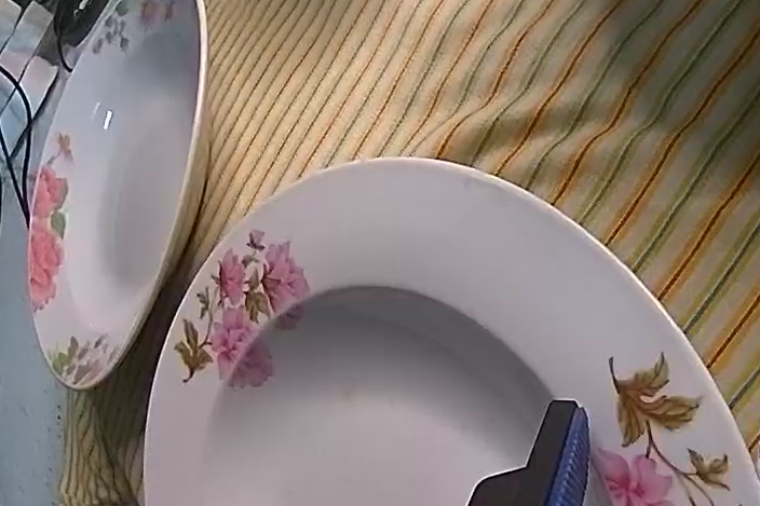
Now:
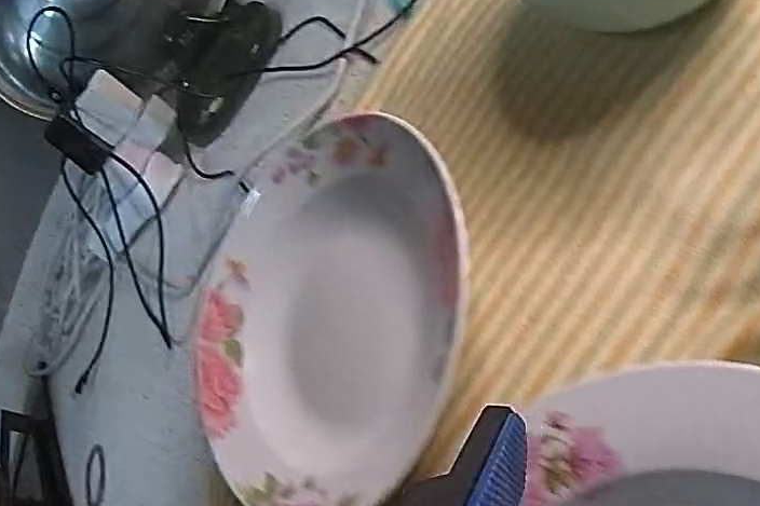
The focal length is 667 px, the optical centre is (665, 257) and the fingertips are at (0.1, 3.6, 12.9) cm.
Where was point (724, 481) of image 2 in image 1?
[403, 298]
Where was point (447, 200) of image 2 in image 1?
[200, 35]
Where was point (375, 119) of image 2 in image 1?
out of view
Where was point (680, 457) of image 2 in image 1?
[358, 272]
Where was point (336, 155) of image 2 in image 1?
[141, 17]
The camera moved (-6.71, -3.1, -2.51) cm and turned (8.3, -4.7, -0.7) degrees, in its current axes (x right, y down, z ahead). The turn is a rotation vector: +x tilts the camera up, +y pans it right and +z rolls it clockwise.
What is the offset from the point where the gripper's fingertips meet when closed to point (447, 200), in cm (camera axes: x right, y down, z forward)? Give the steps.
Same point in image 1: (200, 35)
Lens distortion: too large to triangulate
Depth by eye ≈ 22.5 cm
Right of the camera ≈ -7.7 cm
Down from the camera ≈ -2.0 cm
From the fingertips = (right, down, depth) - fingertips = (-7.7, -2.0, 22.5) - (0.1, 3.6, 12.9) = (-7.8, -5.6, 9.6) cm
If I closed now, would that point be between the fingertips? no
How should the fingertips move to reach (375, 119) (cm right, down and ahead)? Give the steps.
Same point in image 1: out of view, so can't triangulate
Depth by eye ≈ 25.6 cm
Right of the camera ≈ -12.1 cm
Down from the camera ≈ -5.8 cm
From the fingertips = (right, down, depth) - fingertips = (-12.1, -5.8, 25.6) - (0.1, 3.6, 12.9) = (-12.2, -9.4, 12.7) cm
If I closed now, would that point be between the fingertips? no
